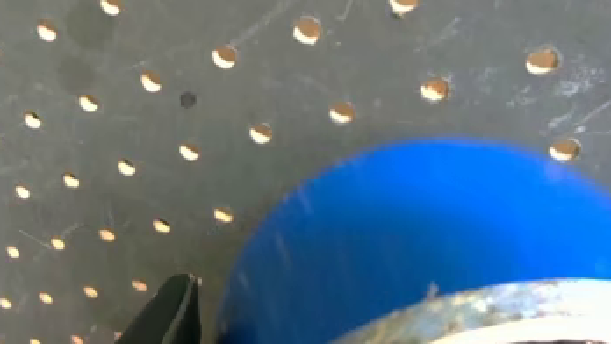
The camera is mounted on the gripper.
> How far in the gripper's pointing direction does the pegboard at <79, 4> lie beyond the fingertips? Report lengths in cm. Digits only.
4.4
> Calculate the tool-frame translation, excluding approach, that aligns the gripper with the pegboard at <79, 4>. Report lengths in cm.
3.8 left / 3.5 up
